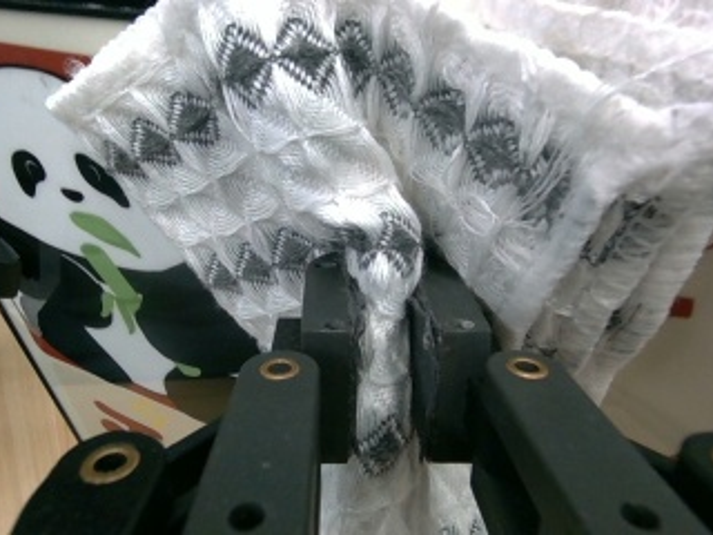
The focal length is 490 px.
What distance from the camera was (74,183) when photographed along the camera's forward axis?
0.137 meters

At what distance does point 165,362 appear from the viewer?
7.03 inches

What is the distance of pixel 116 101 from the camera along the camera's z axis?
0.081 meters

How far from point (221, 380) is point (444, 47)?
0.137 metres

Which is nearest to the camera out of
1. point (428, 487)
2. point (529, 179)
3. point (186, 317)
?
point (529, 179)

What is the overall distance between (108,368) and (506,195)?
18.5 centimetres

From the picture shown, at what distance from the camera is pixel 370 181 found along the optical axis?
0.083 metres

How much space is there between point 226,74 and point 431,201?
0.132 feet

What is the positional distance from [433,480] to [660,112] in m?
0.073

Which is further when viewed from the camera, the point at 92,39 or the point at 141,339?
the point at 141,339

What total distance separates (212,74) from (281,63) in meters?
0.012

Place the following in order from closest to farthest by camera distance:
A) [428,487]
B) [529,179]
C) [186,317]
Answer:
[529,179] < [428,487] < [186,317]

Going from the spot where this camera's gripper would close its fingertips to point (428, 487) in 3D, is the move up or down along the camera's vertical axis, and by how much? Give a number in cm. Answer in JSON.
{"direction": "down", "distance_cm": 3.7}

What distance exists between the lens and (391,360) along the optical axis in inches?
3.33

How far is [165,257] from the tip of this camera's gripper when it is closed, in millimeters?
68

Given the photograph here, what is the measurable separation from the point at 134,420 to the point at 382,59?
205mm

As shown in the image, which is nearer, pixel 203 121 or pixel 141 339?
pixel 203 121

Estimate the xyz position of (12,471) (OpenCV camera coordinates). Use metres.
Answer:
(-0.247, 0.146, 0.334)

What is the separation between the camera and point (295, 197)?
85mm

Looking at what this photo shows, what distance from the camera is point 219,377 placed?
0.171m

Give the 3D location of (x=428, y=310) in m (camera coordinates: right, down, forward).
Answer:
(0.012, 0.007, 0.079)

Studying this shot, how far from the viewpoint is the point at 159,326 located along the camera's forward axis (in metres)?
0.166

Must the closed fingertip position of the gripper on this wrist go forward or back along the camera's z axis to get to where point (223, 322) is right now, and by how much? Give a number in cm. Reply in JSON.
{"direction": "forward", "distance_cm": 3.5}

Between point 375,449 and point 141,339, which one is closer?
point 375,449

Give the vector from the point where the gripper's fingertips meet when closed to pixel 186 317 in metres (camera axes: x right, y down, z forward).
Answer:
(-0.060, 0.010, 0.044)

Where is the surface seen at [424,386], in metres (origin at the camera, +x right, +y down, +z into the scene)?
(0.011, 0.020, 0.081)

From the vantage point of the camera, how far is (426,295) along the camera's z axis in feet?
0.271
